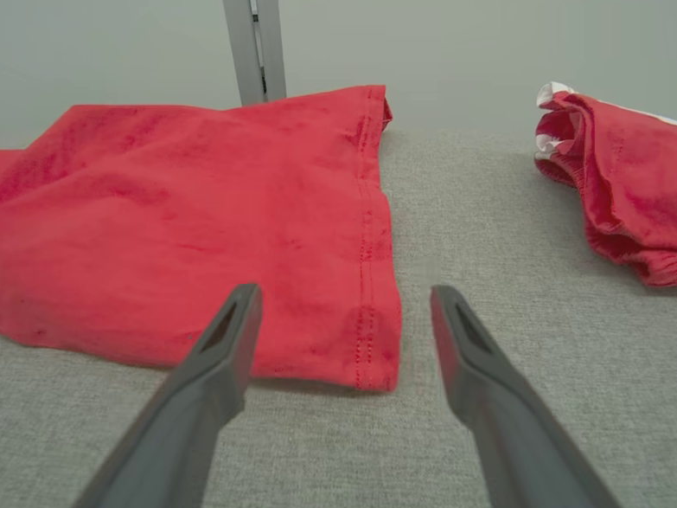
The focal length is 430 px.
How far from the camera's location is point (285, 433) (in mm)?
164

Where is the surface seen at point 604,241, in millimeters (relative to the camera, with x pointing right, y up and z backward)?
(141, 6, -228)

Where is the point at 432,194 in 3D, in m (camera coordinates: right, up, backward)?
(0.064, 0.040, -0.291)

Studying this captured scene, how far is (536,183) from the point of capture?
0.303 m

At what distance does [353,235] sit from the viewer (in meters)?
0.233

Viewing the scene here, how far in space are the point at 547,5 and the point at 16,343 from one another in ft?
2.303

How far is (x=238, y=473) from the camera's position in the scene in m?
0.153

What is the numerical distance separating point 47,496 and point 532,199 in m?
0.298

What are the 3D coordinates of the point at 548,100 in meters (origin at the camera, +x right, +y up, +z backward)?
(0.141, 0.102, -0.289)

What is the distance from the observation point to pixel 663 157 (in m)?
0.228

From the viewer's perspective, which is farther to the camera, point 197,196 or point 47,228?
point 197,196

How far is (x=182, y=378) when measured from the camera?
0.077m

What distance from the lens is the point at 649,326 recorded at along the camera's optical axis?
0.201 m

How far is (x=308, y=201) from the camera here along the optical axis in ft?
0.861

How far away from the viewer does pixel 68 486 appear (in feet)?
0.493

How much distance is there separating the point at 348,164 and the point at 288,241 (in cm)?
9.3

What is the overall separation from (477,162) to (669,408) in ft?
0.688

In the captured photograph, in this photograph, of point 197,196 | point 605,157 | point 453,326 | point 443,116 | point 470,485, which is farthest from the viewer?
point 443,116

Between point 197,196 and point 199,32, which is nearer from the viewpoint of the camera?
point 197,196

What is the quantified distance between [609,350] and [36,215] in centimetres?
31.6

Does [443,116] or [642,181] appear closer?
[642,181]

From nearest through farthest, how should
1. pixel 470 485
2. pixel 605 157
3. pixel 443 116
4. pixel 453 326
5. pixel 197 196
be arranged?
pixel 453 326, pixel 470 485, pixel 605 157, pixel 197 196, pixel 443 116

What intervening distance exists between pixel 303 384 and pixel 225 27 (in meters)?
0.608
